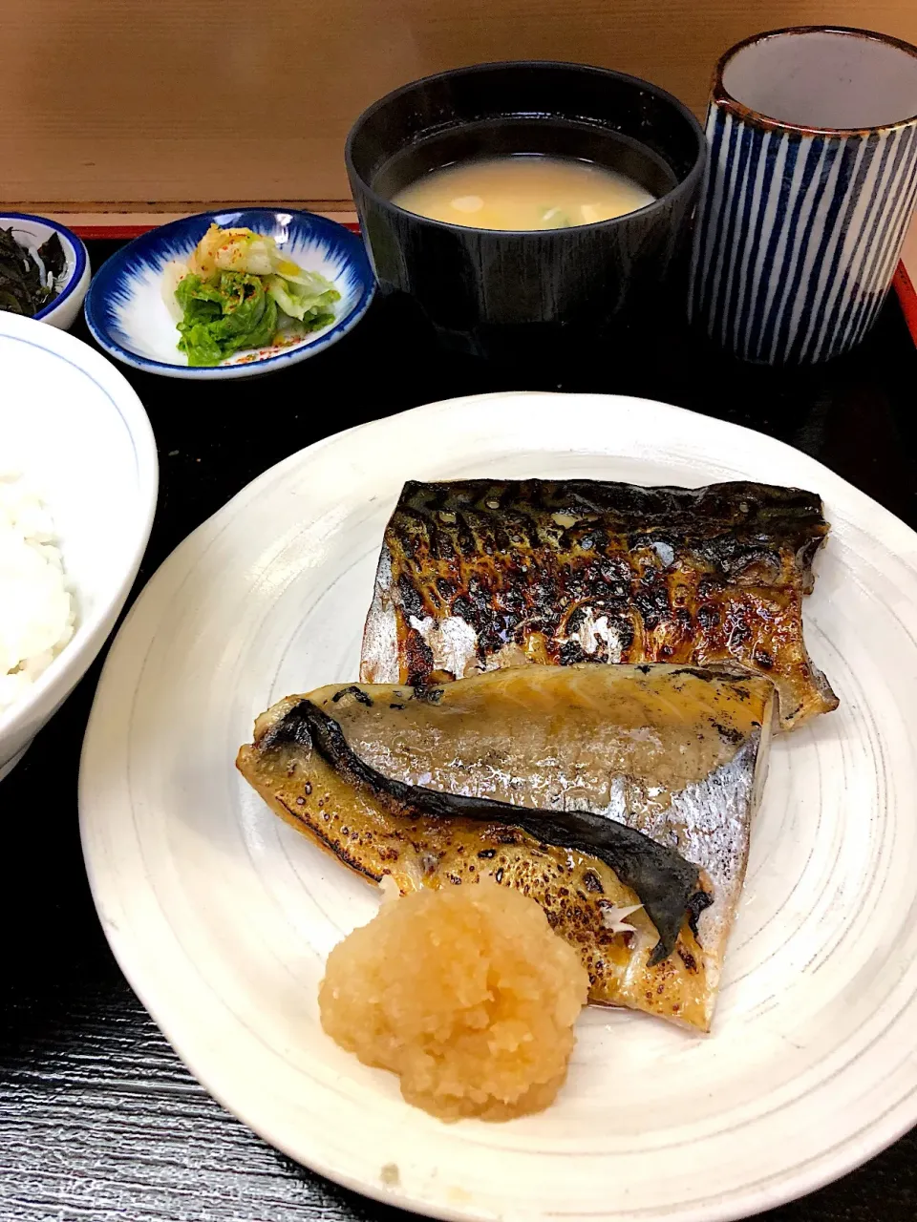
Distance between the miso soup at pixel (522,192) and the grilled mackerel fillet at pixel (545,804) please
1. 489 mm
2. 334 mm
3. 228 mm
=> 3. 228 mm
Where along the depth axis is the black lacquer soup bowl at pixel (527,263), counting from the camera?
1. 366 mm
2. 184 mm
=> 1. 366 mm
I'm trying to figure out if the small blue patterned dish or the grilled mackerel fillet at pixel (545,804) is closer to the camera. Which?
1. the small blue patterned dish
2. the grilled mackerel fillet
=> 2. the grilled mackerel fillet
